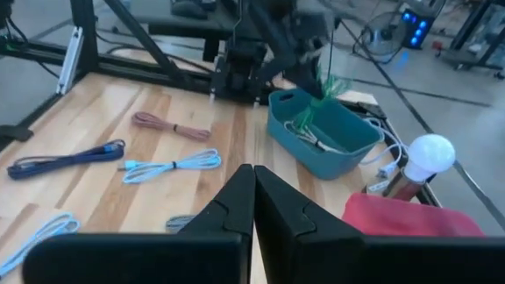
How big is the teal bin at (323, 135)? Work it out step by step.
Real span ~ 21.2 cm
Edge pixels: (276, 91), (358, 162)
Span in pixels = sqrt((358 - 276)**2 + (162 - 91)**2) = 108 px
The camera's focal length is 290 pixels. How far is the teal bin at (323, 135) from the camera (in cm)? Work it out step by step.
Distance = focal length * real span / span in pixels = 290 * 21.2 / 108 = 56.9 cm
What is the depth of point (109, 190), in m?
0.43
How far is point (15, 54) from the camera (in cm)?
68.6
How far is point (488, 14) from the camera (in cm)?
405.6
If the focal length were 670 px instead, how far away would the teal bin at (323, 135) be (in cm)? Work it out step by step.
Distance = focal length * real span / span in pixels = 670 * 21.2 / 108 = 131.5 cm
